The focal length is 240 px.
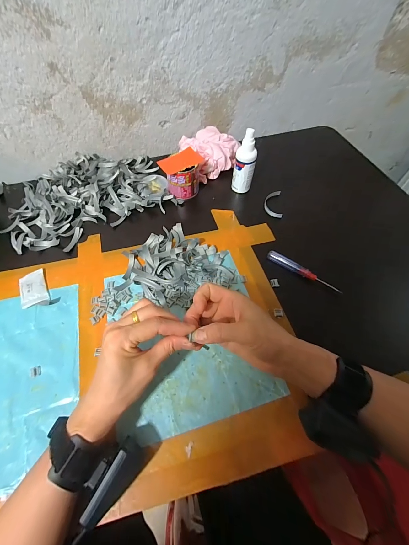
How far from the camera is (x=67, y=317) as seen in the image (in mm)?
370

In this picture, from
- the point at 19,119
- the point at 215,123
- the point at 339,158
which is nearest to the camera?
the point at 19,119

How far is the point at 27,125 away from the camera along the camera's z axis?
1.407 ft

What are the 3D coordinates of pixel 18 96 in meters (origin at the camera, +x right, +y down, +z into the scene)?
(-0.343, -0.323, 0.385)

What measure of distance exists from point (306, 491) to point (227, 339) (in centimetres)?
76.1

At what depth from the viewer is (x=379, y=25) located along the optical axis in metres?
0.470

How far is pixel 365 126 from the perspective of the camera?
2.270 feet

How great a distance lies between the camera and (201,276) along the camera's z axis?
40.8 centimetres

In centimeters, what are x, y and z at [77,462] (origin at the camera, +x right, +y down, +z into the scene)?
(-12.0, 17.2, 23.5)

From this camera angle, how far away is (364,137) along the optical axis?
2.387 feet

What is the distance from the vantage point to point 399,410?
305 millimetres

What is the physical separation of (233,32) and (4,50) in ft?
1.284

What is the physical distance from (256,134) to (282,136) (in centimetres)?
7.3

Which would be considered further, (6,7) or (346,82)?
(346,82)

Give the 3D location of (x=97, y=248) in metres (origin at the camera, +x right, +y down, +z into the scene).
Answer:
(-0.202, -0.048, 0.434)

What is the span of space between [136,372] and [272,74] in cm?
61.3

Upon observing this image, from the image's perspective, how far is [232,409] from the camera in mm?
326

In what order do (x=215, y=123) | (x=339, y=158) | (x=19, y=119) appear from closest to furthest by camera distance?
1. (x=19, y=119)
2. (x=215, y=123)
3. (x=339, y=158)

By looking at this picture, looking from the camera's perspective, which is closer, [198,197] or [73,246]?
[73,246]

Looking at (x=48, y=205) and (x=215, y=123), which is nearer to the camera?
(x=48, y=205)

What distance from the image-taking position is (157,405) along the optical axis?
32.3 cm

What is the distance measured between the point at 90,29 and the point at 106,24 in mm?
28

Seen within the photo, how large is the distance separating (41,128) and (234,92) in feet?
1.358
